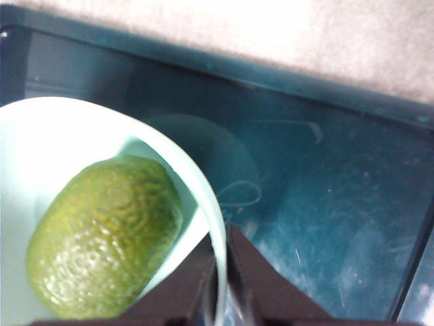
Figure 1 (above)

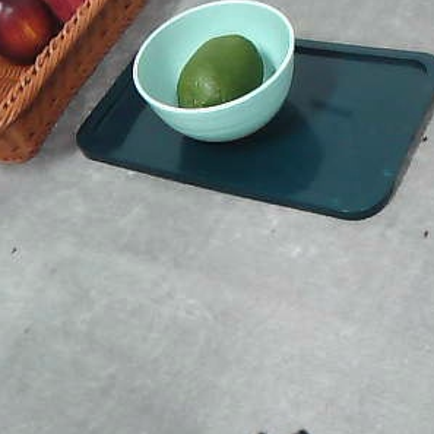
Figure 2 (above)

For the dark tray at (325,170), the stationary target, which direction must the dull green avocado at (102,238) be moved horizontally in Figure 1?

right

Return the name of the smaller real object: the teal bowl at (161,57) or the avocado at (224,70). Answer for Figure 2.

avocado

